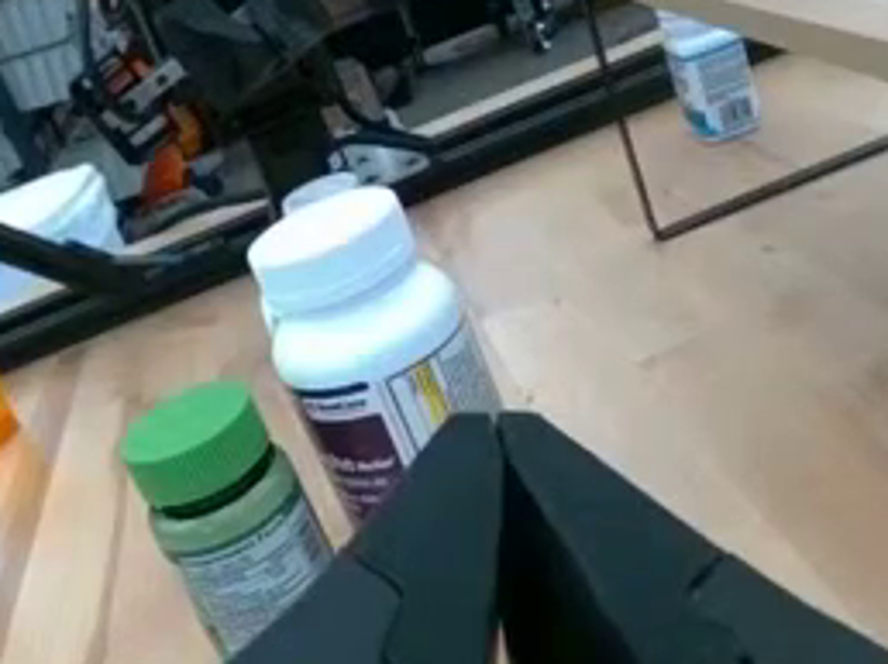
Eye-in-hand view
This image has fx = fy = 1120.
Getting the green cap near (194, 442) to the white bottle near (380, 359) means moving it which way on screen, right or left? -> right
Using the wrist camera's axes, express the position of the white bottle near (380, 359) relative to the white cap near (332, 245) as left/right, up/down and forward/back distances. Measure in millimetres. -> 14mm to the right; 32mm down; 3mm back
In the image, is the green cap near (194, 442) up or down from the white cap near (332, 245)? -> down
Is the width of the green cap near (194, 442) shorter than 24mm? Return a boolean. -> false
